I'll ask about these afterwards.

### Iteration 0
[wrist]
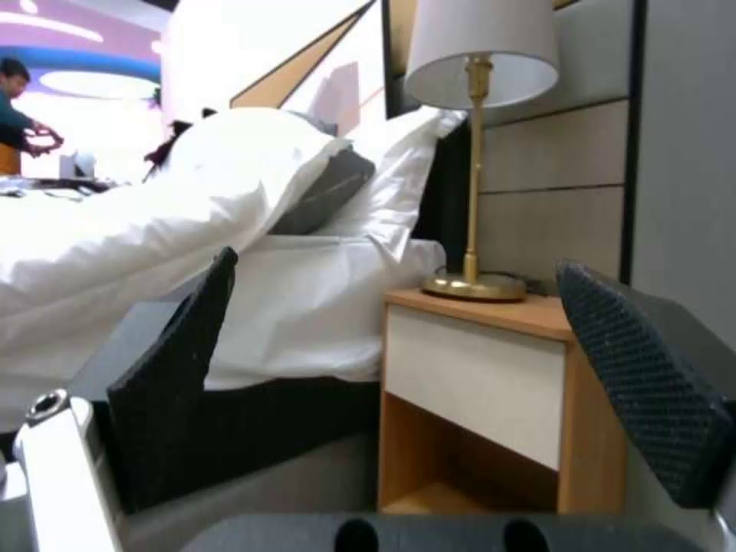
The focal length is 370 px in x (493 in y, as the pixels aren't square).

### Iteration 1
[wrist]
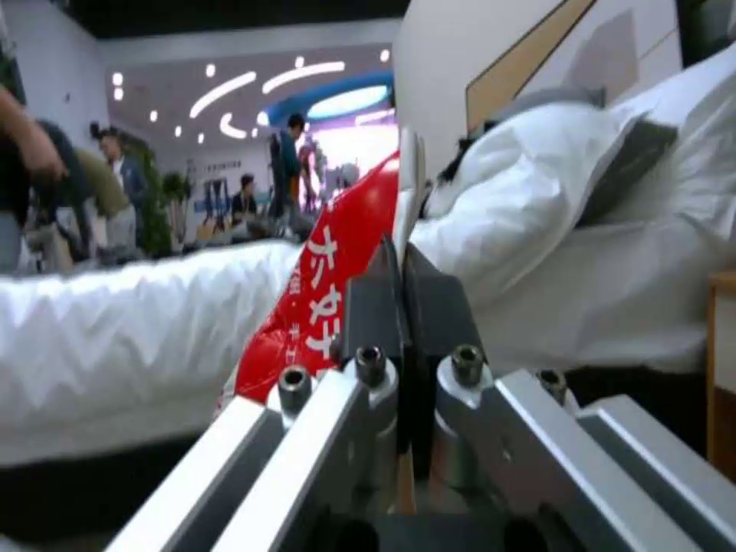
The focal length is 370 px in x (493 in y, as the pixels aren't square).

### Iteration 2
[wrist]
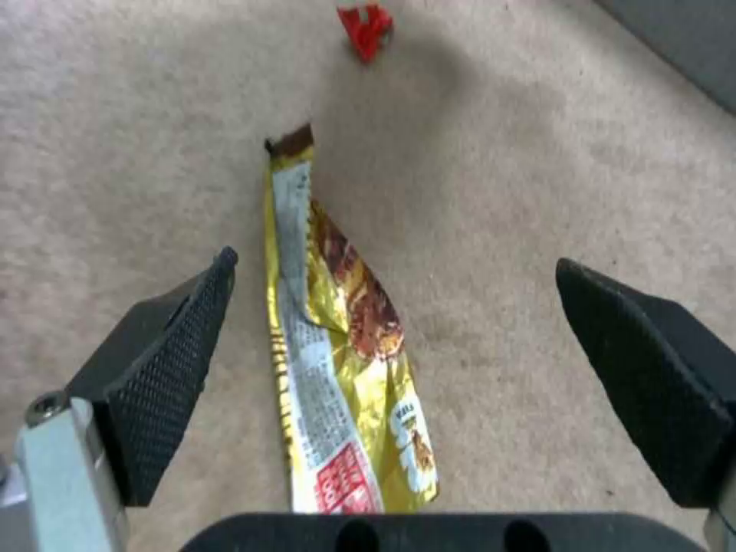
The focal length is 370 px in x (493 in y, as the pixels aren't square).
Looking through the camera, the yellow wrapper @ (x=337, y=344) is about 21 cm away.
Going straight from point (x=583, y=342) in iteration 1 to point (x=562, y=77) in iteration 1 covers 97 cm.
